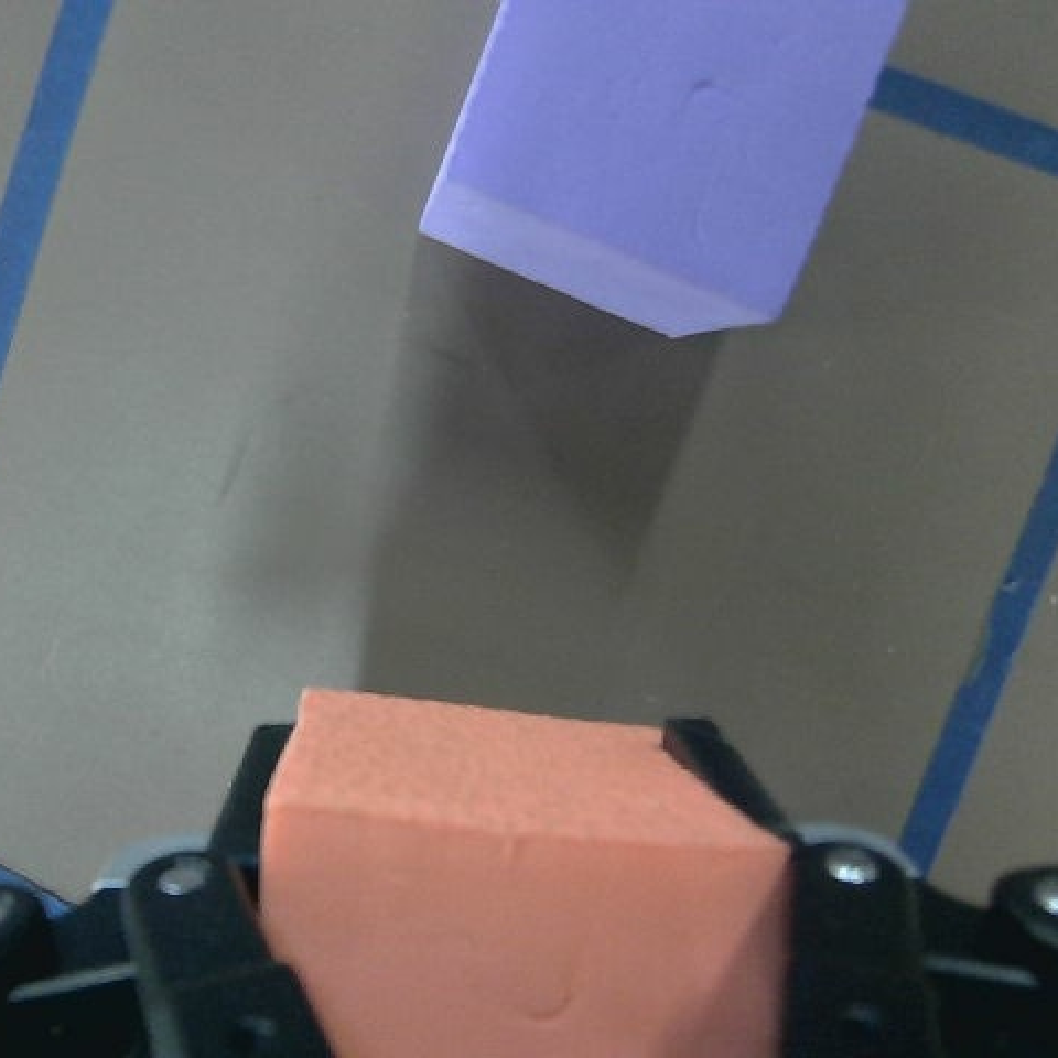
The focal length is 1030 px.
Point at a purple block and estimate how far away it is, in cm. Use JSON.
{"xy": [662, 137], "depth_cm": 17.0}
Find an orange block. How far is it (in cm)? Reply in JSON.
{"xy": [516, 869], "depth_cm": 11.5}
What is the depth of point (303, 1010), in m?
0.082
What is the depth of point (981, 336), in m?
0.237
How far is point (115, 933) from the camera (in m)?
0.102
